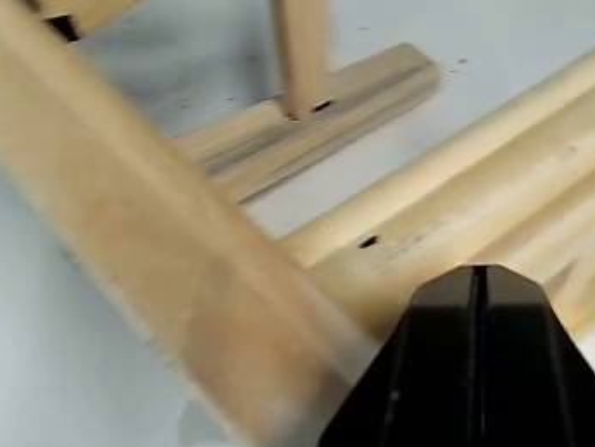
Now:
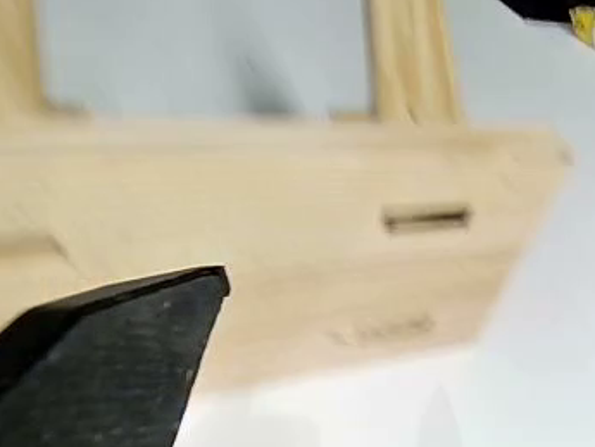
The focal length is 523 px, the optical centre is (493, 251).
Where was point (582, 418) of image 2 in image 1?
out of view
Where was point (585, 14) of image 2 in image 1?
out of view
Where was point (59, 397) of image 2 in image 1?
on the gripper
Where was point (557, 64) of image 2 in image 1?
out of view
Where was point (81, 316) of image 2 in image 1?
on the gripper
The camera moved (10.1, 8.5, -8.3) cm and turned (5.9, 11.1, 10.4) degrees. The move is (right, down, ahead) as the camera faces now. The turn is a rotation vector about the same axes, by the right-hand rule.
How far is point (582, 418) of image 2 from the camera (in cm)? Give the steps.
Match in image 1: out of view, so can't triangulate
Estimated depth: about 27.9 cm
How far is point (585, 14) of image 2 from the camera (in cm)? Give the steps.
Match in image 1: out of view, so can't triangulate
Estimated depth: about 72.2 cm
